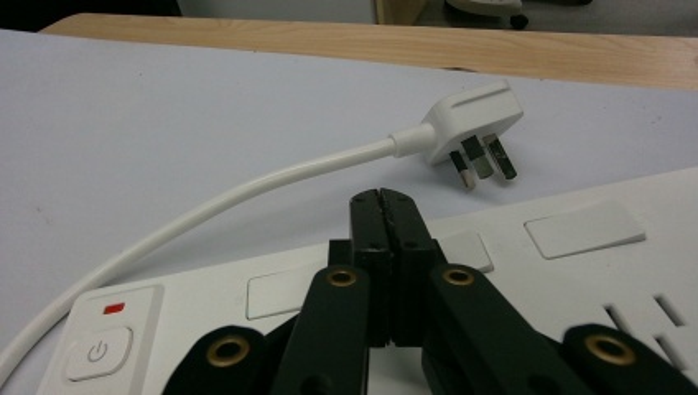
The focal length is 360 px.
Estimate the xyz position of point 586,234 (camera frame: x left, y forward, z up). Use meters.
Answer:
(-0.069, 0.103, -0.011)

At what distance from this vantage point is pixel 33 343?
0.446ft

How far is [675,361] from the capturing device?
8.1cm

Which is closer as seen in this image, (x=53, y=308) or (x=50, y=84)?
(x=53, y=308)

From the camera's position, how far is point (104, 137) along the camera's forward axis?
0.232 meters

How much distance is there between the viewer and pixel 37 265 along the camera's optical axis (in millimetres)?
166

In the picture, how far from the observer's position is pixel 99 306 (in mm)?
114

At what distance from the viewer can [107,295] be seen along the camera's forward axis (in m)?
0.116

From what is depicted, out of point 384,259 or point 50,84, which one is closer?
point 384,259

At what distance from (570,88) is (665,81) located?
76mm

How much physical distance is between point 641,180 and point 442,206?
6.7cm

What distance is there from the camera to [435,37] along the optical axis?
29.1cm

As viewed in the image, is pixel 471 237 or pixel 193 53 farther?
pixel 193 53

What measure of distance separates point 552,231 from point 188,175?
171 mm

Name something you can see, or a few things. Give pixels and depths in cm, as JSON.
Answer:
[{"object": "white three-pin plug", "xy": [473, 124], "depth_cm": 13.5}, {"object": "power button", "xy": [97, 353], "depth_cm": 10.3}]

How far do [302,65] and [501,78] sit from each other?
131 millimetres

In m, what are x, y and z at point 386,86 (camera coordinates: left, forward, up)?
(-0.023, 0.217, 0.067)

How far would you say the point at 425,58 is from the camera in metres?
0.272
